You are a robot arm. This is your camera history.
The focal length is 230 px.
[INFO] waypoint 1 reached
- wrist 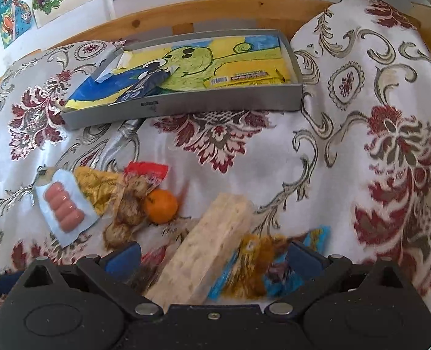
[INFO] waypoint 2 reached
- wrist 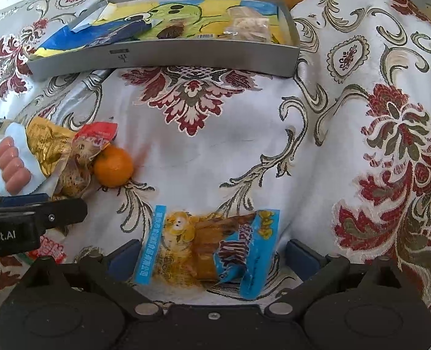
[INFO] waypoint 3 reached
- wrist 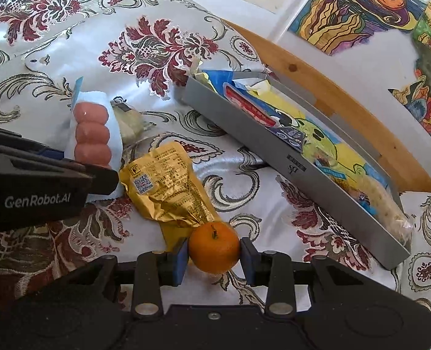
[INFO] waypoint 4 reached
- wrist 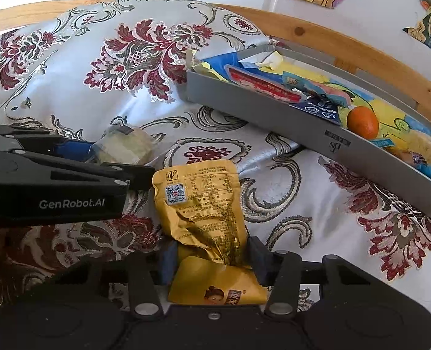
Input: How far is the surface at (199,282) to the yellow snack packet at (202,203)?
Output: Estimated: 1.9 inches.
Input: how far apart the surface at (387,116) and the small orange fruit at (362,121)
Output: roughly 7.6 inches
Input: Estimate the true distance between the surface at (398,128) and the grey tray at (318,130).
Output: Around 9.0 inches, point to point.
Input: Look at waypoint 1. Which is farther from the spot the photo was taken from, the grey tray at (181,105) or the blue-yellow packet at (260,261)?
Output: Probably the grey tray.
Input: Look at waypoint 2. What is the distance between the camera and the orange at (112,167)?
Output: Estimated at 7.1 inches.
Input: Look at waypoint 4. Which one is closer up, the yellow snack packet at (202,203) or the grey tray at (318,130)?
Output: The yellow snack packet, I think.
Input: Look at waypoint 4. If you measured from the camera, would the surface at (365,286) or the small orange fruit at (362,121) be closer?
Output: Looks like the surface at (365,286).
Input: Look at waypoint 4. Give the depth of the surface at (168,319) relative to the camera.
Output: About 2.0 inches.
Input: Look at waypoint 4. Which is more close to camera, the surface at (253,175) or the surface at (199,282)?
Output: The surface at (199,282) is closer.
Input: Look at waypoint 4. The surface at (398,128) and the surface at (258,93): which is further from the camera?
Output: The surface at (398,128) is the more distant one.
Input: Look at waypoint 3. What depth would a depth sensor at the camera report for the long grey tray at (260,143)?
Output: Estimated at 9.8 inches.
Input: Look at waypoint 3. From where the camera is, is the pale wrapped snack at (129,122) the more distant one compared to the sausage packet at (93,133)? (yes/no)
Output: Yes.
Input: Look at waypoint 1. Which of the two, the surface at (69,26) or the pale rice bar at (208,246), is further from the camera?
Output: The surface at (69,26) is the farther one.
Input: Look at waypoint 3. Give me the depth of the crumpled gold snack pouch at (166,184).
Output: The depth is 7.2 inches.
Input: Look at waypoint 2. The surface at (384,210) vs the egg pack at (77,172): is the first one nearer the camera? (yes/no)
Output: Yes.
